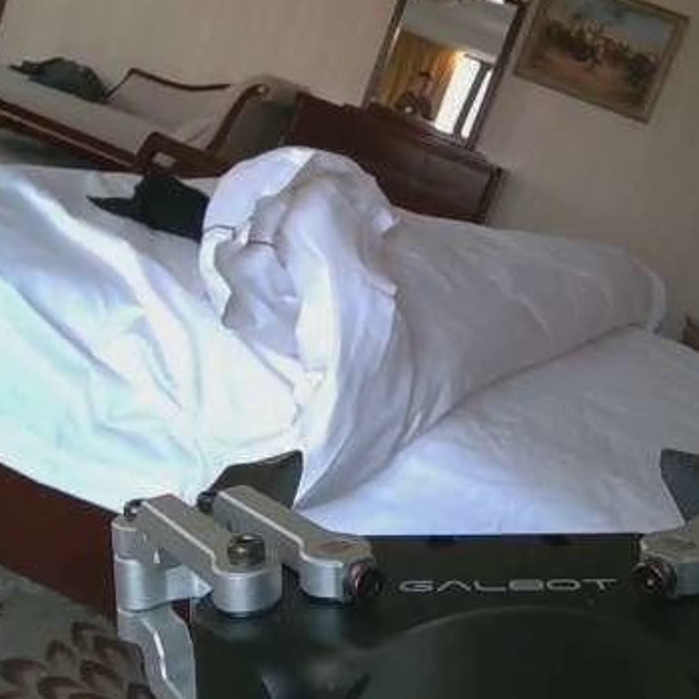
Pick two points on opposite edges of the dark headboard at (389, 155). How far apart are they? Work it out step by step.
True span ≈ 114.3 cm
Endpoints: (295, 108), (490, 205)
Span in pixels = sqrt((490 - 295)^2 + (205 - 108)^2) = 218 px
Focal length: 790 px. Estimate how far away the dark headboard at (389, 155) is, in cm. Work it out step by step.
Depth = focal length * true span / span in pixels = 790 * 114.3 / 218 = 414.2 cm
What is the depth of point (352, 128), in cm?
409.9
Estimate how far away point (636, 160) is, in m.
4.37
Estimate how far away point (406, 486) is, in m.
0.96
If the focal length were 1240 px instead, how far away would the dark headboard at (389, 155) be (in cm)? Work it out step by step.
Depth = focal length * true span / span in pixels = 1240 * 114.3 / 218 = 650.1 cm
